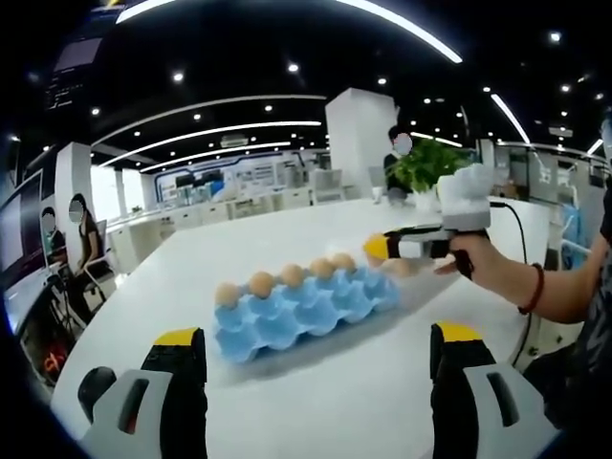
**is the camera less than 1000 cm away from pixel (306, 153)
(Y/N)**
Y

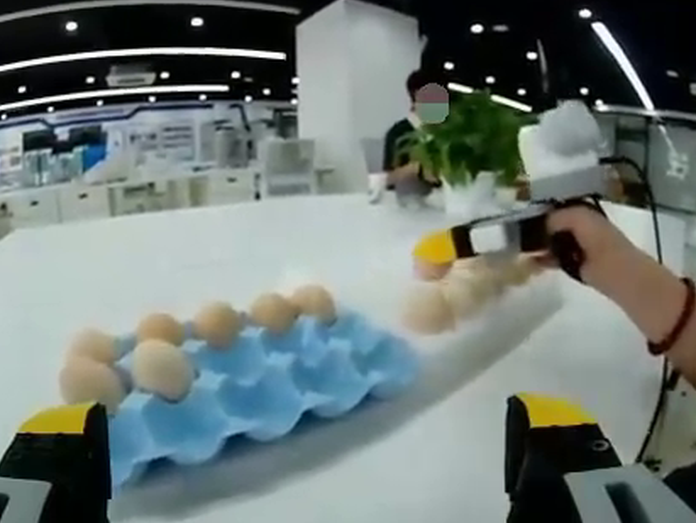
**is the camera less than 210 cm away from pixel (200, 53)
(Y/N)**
N

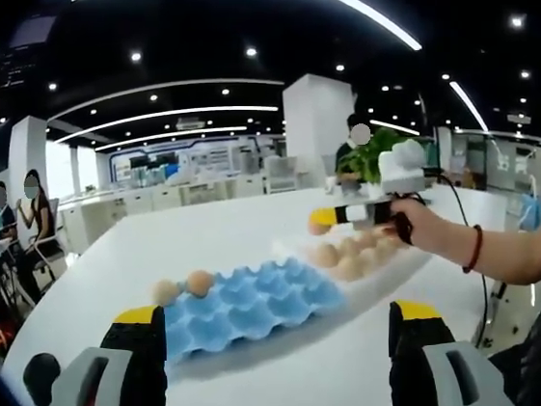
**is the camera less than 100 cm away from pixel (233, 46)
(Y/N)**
N

